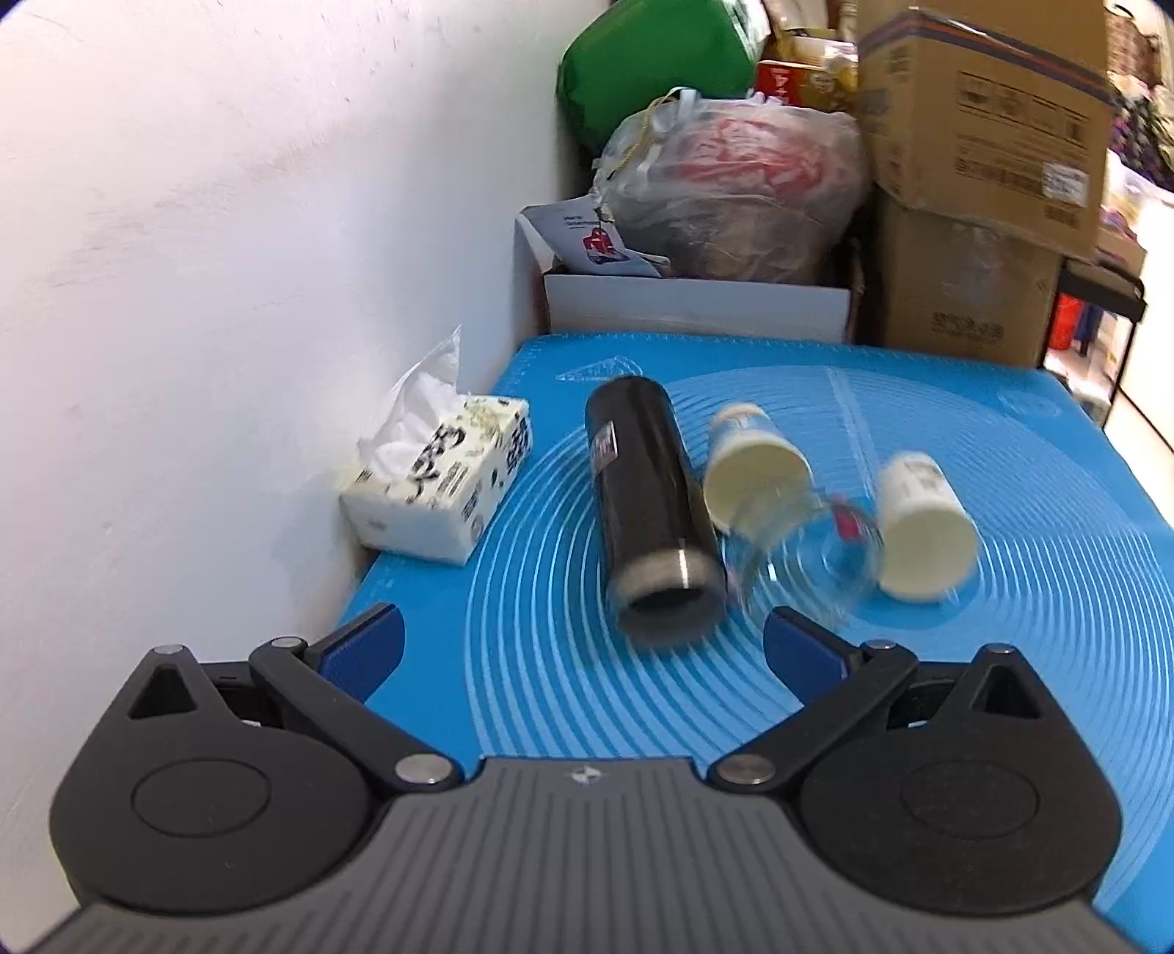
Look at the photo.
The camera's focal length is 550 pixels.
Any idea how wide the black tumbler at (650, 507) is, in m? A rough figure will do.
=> It's about 0.06 m across.
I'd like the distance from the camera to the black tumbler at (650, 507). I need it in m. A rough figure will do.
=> That's 0.30 m.
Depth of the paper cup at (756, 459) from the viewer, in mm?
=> Roughly 326 mm from the viewpoint.
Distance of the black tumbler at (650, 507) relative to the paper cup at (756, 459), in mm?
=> Roughly 79 mm in a straight line.
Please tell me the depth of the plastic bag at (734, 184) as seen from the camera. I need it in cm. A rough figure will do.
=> Estimated at 59 cm.
